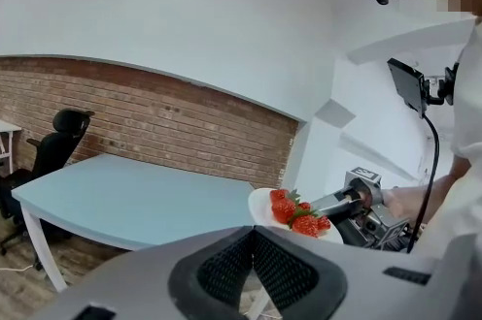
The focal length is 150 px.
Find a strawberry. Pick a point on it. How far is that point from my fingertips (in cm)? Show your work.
Where the fingertips would meet: pixel (263, 224), depth ≈ 11.0 cm
Strawberry: pixel (284, 208), depth ≈ 18.2 cm
Forward = object depth - fingertip depth = 18.2 - 11.0 = 7.2 cm
Right of the fingertips ≈ 3.2 cm
Down from the fingertips ≈ 1.2 cm
Total distance = √(forward² + right² + down²) = √(7.2² + 3.2² + 1.2²) = 8.0 cm
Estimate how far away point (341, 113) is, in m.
1.167
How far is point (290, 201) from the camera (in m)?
0.192
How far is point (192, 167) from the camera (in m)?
1.116
